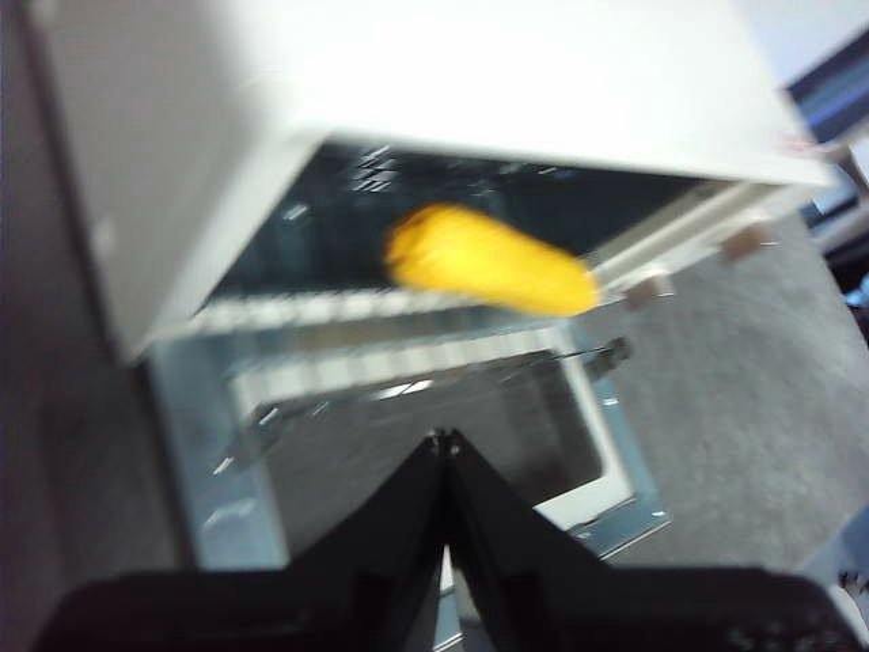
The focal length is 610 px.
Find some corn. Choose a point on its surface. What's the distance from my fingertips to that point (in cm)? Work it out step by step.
Where the fingertips would meet: pixel (449, 475), depth ≈ 12.3 cm
Corn: pixel (490, 260), depth ≈ 28.3 cm
Ahead = object depth - fingertip depth = 28.3 - 12.3 = 16.0 cm
Right of the fingertips ≈ 2.0 cm
Down from the fingertips ≈ -6.0 cm
Distance = √(ahead² + right² + down²) = √(16.0² + 2.0² + (-6.0)²) = 17.2 cm
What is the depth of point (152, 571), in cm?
26.5
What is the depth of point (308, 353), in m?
0.345
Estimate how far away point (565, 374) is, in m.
0.426
